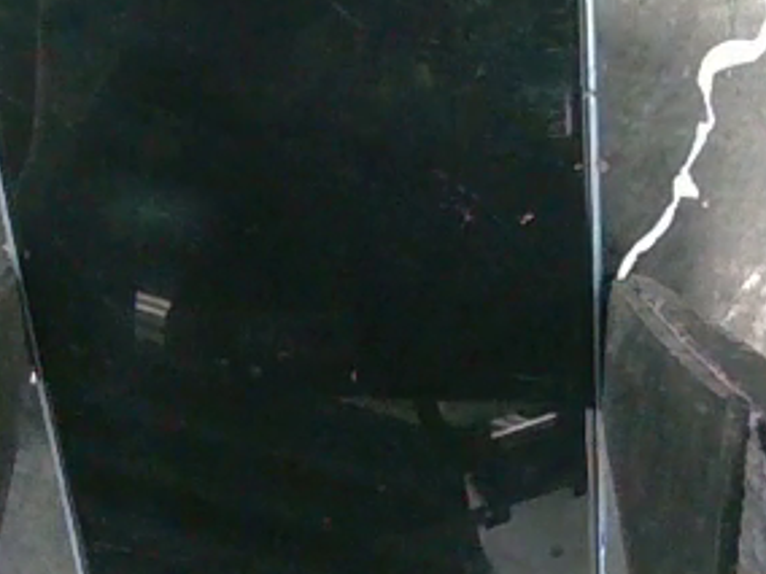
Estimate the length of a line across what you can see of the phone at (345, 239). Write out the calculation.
Physical size ≈ 7.0 cm
Edge pixels: (15, 255), (594, 227)
Apparent size = sqrt((594 - 15)^2 + (255 - 227)^2) = 580 px
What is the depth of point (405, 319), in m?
0.144
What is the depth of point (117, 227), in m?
0.141
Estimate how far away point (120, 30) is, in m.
0.132
